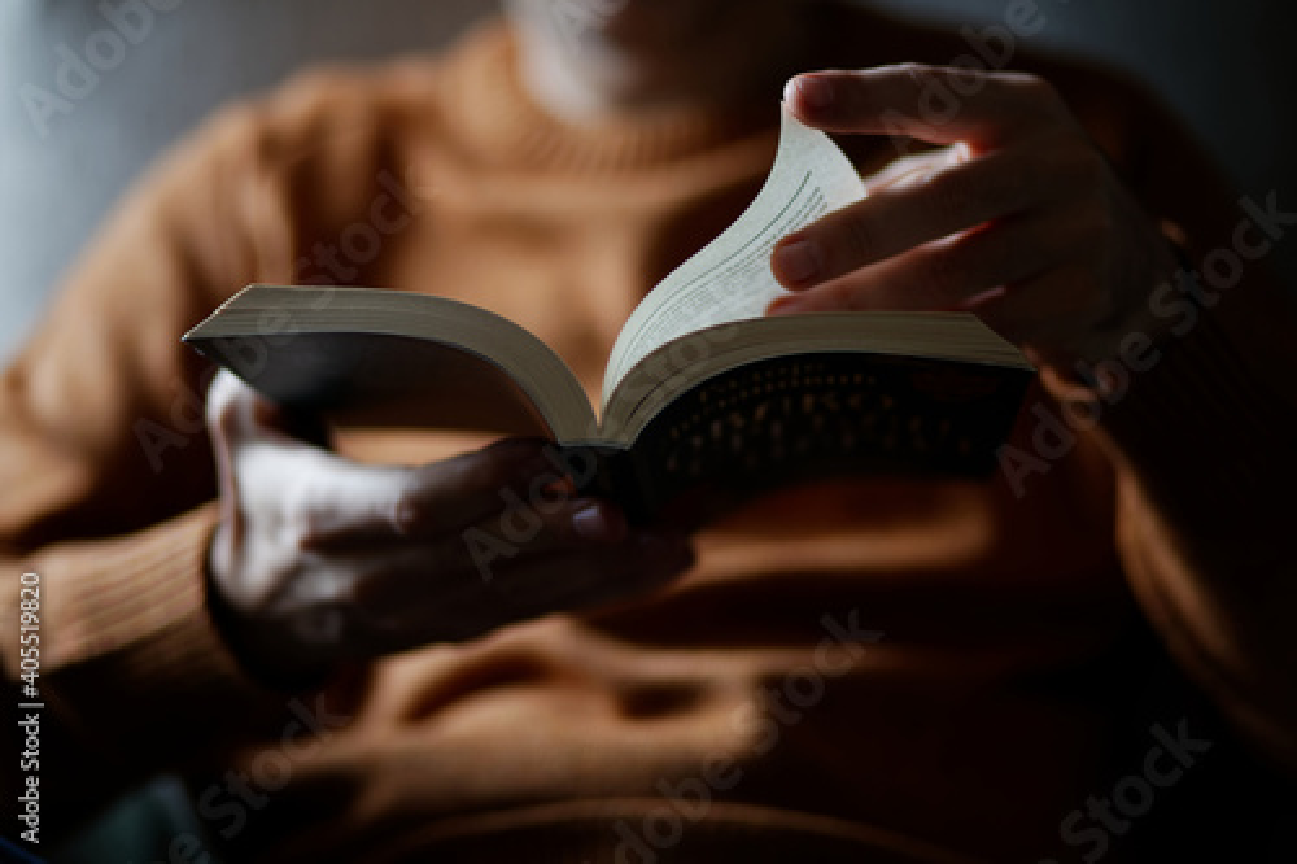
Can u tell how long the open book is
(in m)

0.230 metres.

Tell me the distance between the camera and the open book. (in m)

0.418 metres.

